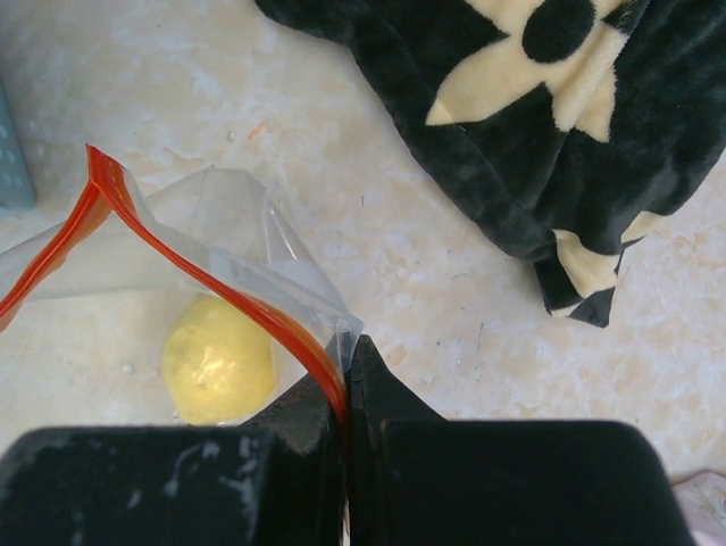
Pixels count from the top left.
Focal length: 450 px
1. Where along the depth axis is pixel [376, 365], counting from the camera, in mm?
109 mm
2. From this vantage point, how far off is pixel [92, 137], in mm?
289 mm
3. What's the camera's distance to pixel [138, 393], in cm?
30.9 cm
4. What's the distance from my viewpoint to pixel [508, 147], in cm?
27.7 cm
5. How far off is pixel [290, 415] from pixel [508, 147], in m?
0.246 m
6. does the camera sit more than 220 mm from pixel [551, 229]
yes
